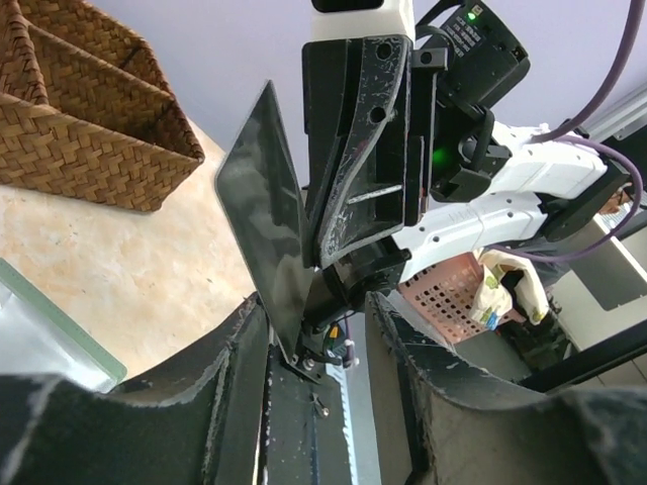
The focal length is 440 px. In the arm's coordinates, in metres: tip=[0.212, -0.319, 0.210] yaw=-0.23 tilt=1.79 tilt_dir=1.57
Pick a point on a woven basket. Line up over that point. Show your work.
Woven basket: at (66, 125)
Spot straight below the gripper: (288, 319)
Error right in the picture ≈ -0.126 m
Error up in the picture ≈ 0.182 m
Picture right, in the arm's axes = (cos(yaw), sin(yaw)) = (cos(-0.23), sin(-0.23)) = (0.974, -0.228)
Picture up, in the arm's axes = (-sin(yaw), cos(yaw)) = (0.228, 0.974)
Move = error right × picture right + error up × picture up = -0.126 × (0.974, -0.228) + 0.182 × (0.228, 0.974) = (-0.081, 0.206) m
New position = tip + move = (0.212, -0.319) + (-0.081, 0.206) = (0.131, -0.113) m
Length of the move = √((-0.081)² + 0.206²) = 0.221 m
Lined up before moving (within 0.02 m)? 0.221 ≥ 0.02, so no
